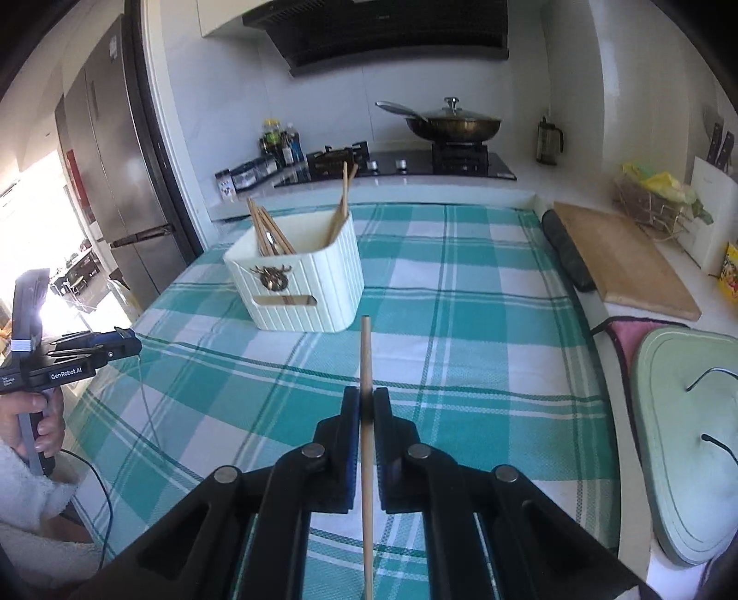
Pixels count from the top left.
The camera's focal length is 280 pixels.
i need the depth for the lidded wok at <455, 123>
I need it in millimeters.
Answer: I'd estimate 628mm.
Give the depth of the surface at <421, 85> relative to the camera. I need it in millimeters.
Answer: 838mm or so.
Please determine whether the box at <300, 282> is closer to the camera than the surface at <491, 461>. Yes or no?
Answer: no
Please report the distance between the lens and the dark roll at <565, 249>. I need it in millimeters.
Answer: 366mm or so.
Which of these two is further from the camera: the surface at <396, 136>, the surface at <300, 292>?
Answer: The surface at <396, 136> is the more distant one.
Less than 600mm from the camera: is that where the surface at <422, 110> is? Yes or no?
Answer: no
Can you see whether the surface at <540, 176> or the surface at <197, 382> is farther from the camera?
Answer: The surface at <540, 176> is the farther one.
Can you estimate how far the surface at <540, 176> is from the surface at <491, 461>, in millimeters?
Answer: About 818mm apart.
